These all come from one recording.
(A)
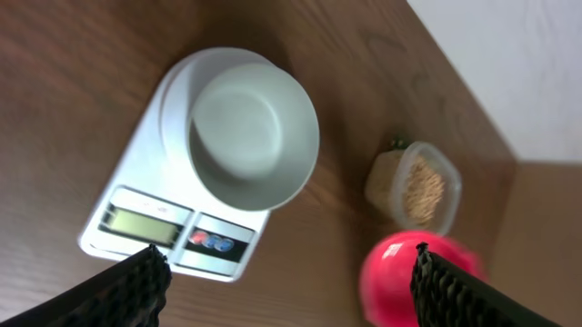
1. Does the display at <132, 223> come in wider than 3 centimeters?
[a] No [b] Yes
[a] No
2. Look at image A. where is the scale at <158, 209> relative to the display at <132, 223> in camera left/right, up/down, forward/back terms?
right by 1.8 centimeters / up by 1.1 centimeters / forward by 1.0 centimeters
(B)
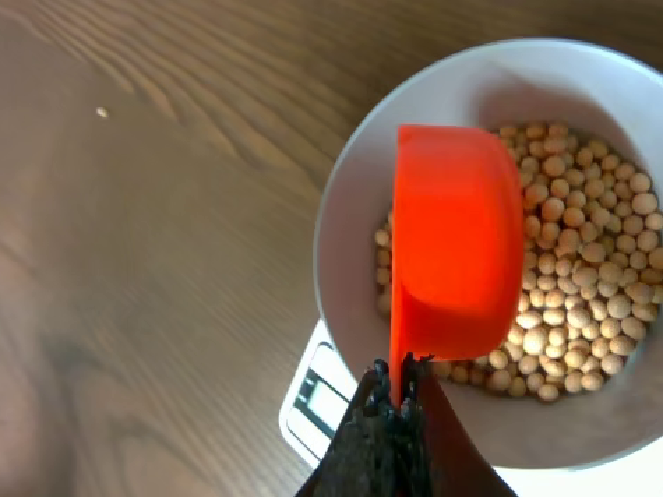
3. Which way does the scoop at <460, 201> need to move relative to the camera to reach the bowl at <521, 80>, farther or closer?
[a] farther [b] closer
[a] farther
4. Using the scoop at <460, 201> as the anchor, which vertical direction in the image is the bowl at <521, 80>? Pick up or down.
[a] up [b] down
[a] up
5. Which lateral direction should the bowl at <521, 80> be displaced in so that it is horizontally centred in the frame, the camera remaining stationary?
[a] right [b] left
[b] left
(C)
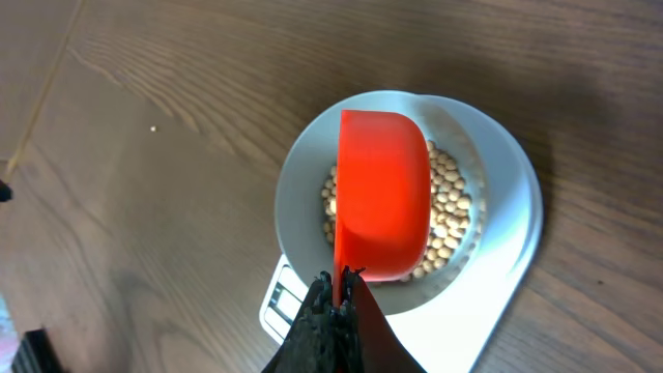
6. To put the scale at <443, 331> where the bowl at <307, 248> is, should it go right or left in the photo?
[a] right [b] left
[b] left
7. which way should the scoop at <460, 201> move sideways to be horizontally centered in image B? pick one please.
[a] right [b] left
[b] left
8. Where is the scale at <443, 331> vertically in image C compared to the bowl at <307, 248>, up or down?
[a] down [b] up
[a] down
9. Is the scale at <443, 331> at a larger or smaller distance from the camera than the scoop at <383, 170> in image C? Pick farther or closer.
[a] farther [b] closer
[a] farther
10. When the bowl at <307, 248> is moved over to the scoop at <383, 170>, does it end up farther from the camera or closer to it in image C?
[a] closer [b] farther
[a] closer
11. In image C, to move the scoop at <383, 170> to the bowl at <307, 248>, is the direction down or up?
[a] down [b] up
[a] down
